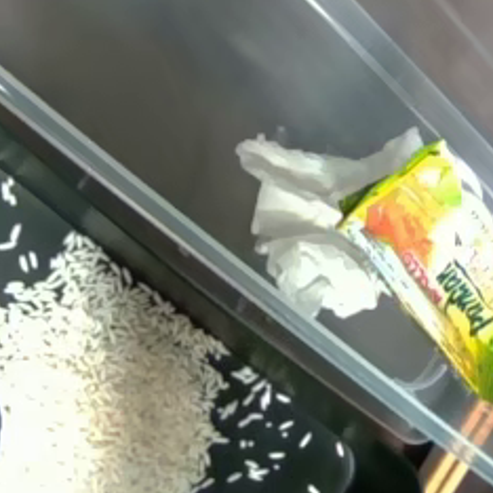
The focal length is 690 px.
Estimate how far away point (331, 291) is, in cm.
26.7
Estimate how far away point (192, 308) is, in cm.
28.1
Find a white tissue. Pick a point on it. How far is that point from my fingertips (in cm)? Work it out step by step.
Where the fingertips would meet: at (291, 393), depth ≈ 9.5 cm
White tissue: at (323, 279), depth ≈ 26.5 cm
Forward = object depth − fingertip depth = 26.5 − 9.5 = 17.0 cm
Right of the fingertips ≈ 1.1 cm
Down from the fingertips ≈ 1.6 cm
Straight-line distance = √(forward² + right² + down²) = √(17.0² + 1.1² + 1.6²) = 17.1 cm
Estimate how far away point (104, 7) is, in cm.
26.6
